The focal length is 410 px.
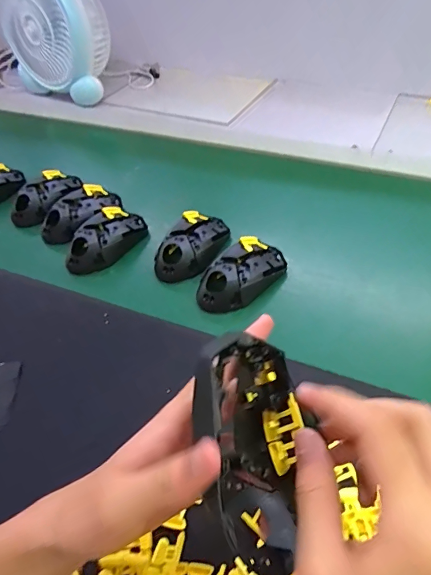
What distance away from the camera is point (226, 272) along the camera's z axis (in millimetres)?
463

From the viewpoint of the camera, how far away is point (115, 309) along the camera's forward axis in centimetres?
48.0

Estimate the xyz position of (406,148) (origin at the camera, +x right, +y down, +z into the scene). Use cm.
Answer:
(31.5, -22.9, 66.6)

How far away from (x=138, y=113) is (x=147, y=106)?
0.116ft

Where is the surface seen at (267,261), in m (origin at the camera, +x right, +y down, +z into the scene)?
(0.062, -0.029, 0.482)

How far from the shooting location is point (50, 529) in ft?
0.736

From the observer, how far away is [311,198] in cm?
64.2

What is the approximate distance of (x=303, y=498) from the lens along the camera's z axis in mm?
185

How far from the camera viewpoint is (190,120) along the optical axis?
0.837 metres

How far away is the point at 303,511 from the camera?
181mm

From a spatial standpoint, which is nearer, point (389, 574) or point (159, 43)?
point (389, 574)

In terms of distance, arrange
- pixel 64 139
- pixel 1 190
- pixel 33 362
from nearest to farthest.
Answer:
pixel 33 362, pixel 1 190, pixel 64 139

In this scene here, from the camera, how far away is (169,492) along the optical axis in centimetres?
18.4

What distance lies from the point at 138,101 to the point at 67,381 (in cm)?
68.2

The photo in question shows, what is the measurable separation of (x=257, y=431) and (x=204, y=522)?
12.8cm

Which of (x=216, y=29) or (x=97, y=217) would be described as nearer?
(x=97, y=217)

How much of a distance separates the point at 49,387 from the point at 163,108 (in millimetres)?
647

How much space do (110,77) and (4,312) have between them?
0.671 meters

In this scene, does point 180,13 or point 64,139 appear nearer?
point 64,139

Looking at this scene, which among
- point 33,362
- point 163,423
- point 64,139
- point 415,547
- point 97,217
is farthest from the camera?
point 64,139

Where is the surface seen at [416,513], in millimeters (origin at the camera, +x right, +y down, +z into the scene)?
(81, 91, 154)

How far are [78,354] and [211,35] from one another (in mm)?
912

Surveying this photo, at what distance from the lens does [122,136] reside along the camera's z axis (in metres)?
0.791
